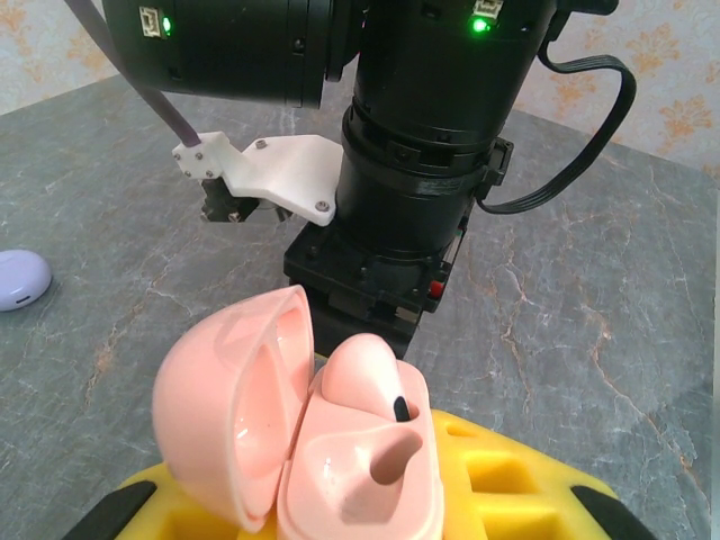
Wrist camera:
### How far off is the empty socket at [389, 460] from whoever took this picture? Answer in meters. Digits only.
0.065

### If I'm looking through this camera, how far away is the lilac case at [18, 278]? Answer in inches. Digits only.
11.9

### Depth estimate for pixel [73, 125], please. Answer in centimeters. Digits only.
47.5

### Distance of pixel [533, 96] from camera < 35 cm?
no

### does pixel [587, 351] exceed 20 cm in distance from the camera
yes

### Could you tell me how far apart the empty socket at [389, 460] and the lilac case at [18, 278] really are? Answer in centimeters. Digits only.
33.5

